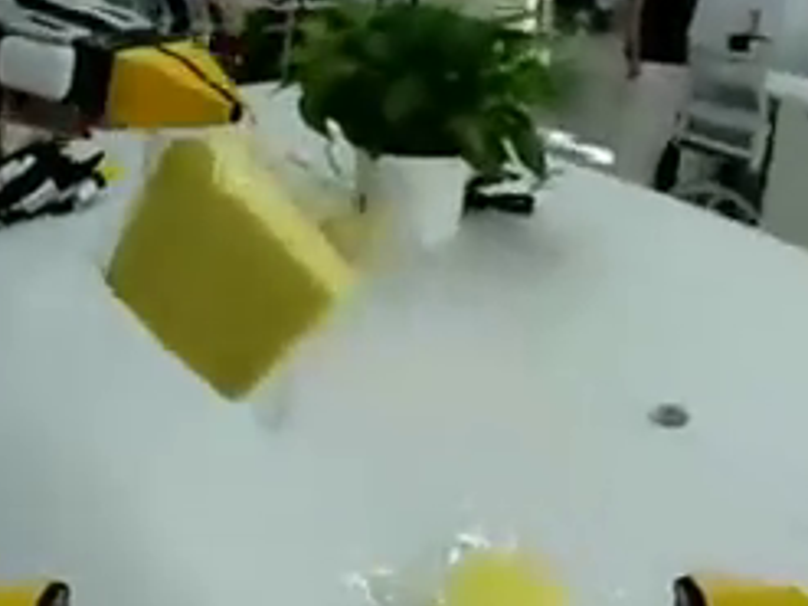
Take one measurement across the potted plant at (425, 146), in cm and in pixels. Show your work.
Actual span ~ 30.5 cm
Endpoints: (425, 4), (425, 244)
Span in the image = 244 - 4 = 240 px
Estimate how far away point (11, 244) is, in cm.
91.0
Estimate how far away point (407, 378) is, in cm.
64.1
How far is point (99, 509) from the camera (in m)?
0.47
